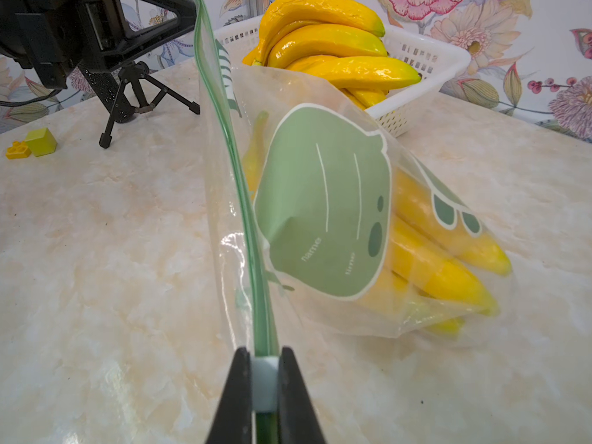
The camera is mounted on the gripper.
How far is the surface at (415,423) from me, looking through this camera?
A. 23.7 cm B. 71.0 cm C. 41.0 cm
A.
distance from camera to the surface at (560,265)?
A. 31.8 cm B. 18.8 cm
A.
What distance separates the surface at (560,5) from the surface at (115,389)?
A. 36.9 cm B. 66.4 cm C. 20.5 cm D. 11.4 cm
B.
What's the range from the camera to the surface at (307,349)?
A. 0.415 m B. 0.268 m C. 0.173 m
B.
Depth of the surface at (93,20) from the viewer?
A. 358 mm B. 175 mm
B.
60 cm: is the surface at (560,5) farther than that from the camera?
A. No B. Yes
A.
